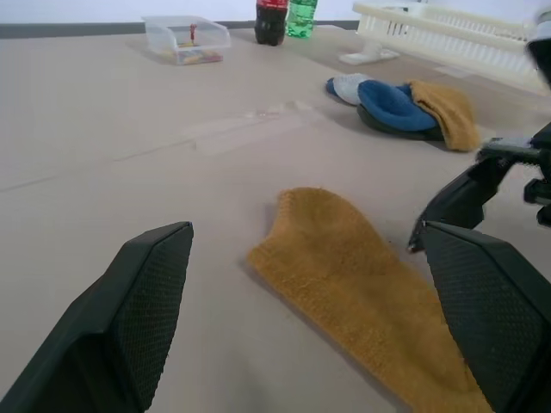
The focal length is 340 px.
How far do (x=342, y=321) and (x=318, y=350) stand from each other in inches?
0.76

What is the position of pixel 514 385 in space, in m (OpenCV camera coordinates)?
(0.045, 0.033, 0.063)

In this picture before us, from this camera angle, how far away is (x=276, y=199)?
0.264 metres

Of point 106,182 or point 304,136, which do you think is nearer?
point 106,182

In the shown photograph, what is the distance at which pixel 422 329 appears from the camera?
0.562 ft

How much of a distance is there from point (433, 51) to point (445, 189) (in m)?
0.384

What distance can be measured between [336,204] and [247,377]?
0.132 m

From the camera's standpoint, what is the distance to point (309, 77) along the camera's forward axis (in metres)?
0.521

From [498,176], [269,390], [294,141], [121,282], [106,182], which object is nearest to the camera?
[121,282]

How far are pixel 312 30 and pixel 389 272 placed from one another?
0.787 meters

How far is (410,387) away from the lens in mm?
151

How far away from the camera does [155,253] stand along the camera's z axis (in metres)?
0.075

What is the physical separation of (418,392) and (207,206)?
0.563 ft

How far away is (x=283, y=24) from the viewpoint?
25.01 inches

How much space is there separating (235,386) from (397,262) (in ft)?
0.408

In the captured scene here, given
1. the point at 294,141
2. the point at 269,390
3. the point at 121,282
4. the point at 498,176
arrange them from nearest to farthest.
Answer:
1. the point at 121,282
2. the point at 269,390
3. the point at 498,176
4. the point at 294,141

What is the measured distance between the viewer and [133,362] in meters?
0.063

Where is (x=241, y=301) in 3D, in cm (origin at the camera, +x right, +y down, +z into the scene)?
(-1.8, 5.0, 18.6)

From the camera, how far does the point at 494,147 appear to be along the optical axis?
0.607 ft

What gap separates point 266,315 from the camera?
0.181 metres

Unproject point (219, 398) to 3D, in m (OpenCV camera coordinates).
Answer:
(-0.024, 0.082, 0.146)

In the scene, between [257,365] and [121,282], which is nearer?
[121,282]

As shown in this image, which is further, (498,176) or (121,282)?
(498,176)
